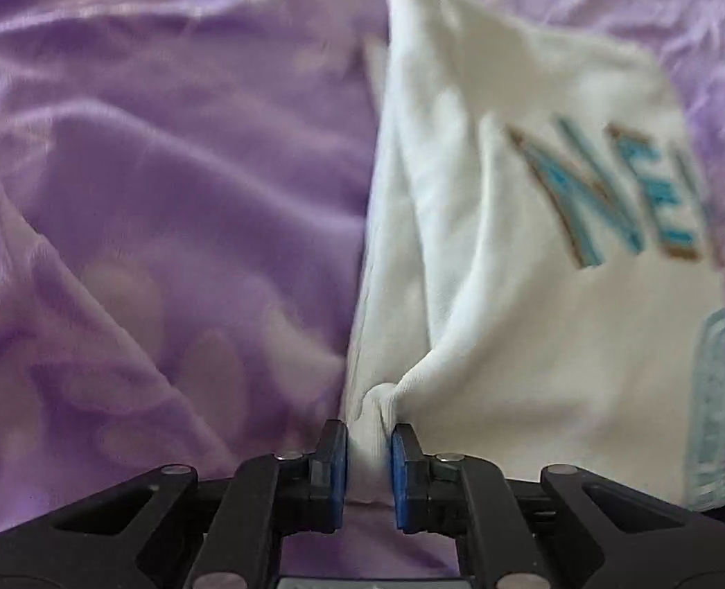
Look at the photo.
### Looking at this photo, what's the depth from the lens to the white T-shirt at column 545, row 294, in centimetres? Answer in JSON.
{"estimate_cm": 18.1}

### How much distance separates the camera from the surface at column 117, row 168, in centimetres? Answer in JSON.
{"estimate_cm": 14.8}

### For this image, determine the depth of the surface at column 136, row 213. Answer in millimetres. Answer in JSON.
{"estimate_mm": 147}

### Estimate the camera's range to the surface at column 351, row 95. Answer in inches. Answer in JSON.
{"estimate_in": 9.6}

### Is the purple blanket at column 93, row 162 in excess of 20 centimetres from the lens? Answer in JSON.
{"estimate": false}

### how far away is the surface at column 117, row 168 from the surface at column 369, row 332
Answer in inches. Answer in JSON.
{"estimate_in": 3.8}

